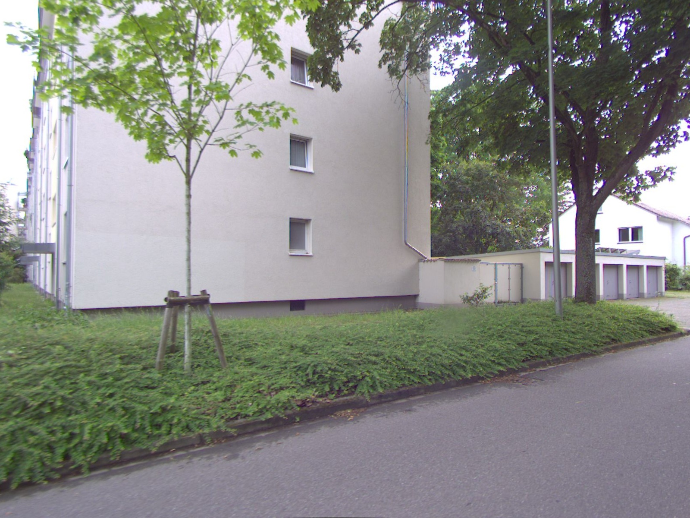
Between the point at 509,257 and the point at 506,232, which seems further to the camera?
the point at 506,232

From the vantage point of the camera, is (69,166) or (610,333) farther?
(69,166)

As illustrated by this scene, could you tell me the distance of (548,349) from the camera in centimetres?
784

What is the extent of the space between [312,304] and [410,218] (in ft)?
18.7

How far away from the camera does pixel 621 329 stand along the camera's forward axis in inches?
386

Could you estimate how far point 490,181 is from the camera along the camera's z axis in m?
29.3

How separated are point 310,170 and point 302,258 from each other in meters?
2.91

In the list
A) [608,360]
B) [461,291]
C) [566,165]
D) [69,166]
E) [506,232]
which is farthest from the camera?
[506,232]

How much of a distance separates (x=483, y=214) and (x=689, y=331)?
681 inches

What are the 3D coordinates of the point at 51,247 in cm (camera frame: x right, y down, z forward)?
(-1095, -41, 1570)

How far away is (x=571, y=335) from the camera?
8.46m

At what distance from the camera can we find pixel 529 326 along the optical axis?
7928 millimetres

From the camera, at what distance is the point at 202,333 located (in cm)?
608

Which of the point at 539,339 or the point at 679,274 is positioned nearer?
the point at 539,339

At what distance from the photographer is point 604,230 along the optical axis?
40622mm

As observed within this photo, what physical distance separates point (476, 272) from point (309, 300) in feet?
24.9

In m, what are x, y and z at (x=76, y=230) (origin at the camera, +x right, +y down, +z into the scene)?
(-6.53, -0.67, 10.22)

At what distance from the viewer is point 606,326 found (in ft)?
29.8

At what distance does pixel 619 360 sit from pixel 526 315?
166 cm

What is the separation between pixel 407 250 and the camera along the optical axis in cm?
1730

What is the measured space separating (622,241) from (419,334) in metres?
40.7

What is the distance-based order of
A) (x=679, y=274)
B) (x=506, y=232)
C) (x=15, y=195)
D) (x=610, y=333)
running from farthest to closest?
(x=15, y=195), (x=679, y=274), (x=506, y=232), (x=610, y=333)

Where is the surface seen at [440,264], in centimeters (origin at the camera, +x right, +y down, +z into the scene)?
(371, 22, 1666)
